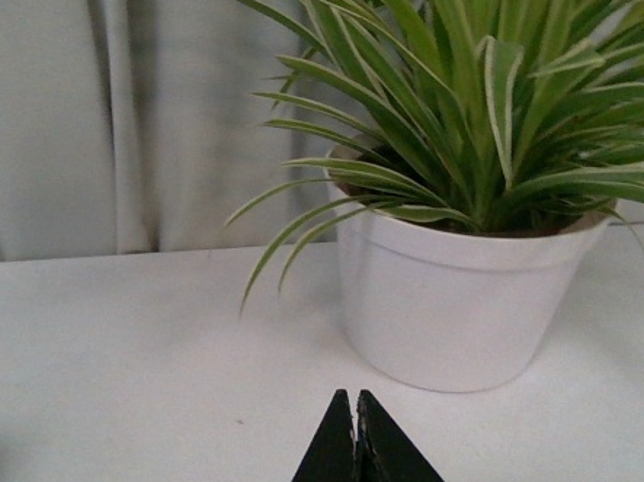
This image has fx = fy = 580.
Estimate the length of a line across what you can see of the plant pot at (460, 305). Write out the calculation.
True size ≈ 13.8 cm
Edges: (343, 302), (558, 303)
Size in the image = sqrt((558 - 343)^2 + (303 - 302)^2) = 215 px
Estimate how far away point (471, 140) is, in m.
0.326
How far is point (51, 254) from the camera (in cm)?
53.4
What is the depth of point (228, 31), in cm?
43.7
